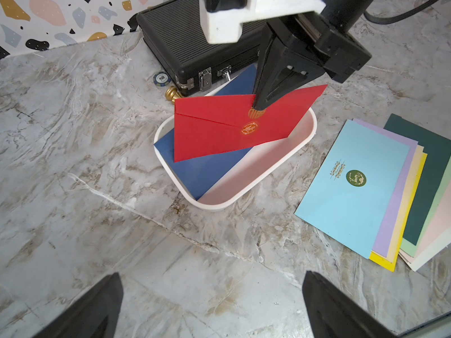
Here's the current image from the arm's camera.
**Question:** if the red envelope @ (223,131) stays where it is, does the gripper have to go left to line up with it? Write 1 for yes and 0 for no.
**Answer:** 0

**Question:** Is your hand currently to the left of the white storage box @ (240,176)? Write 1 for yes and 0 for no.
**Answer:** 1

